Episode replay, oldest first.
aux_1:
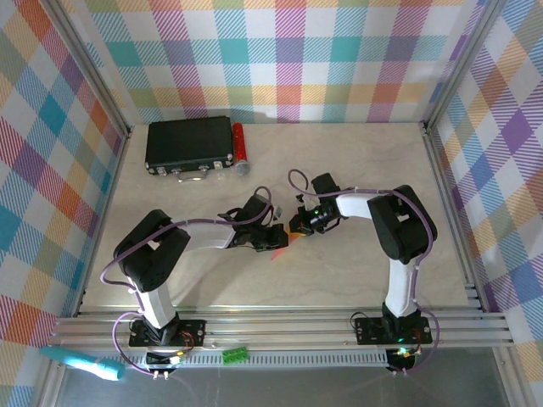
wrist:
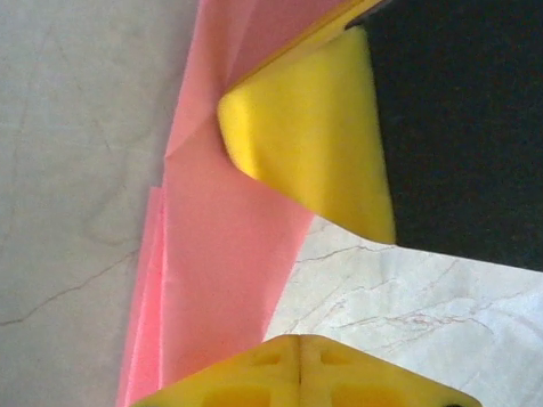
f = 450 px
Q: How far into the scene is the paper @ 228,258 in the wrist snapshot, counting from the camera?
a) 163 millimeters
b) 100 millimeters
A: b
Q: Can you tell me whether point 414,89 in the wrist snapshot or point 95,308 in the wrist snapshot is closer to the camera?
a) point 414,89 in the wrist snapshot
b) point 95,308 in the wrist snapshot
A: a
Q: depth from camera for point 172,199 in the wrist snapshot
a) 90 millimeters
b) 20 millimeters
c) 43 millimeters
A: a
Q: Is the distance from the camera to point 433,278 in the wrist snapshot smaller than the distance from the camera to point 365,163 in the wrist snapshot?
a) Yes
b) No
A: b
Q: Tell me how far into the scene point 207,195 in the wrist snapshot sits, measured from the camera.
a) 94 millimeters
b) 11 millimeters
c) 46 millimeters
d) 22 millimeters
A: a
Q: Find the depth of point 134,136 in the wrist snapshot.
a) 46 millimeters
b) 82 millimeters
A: b
